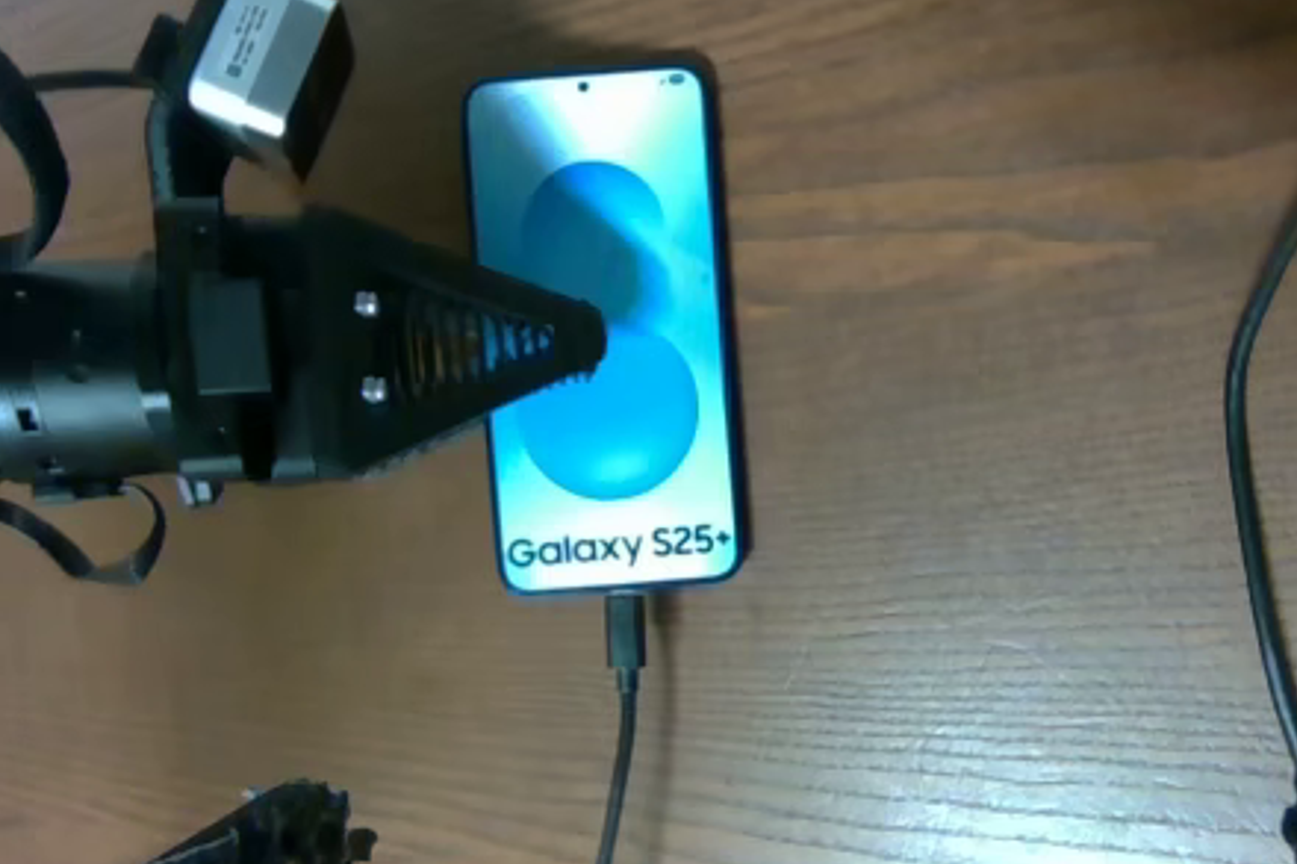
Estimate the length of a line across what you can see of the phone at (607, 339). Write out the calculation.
Actual size ≈ 16.1 cm
Edge pixels: (588, 73), (625, 588)
Size in pixels = sqrt((625 - 588)^2 + (588 - 73)^2) = 516 px
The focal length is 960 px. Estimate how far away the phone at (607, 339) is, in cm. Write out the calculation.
Depth = focal length * actual size / size in pixels = 960 * 16.1 / 516 = 30.0 cm
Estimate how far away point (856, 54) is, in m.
0.275
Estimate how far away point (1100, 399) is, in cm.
25.4
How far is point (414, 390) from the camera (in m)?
0.243
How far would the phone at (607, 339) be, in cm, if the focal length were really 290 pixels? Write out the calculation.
Depth = focal length * actual size / size in pixels = 290 * 16.1 / 516 = 9.0 cm
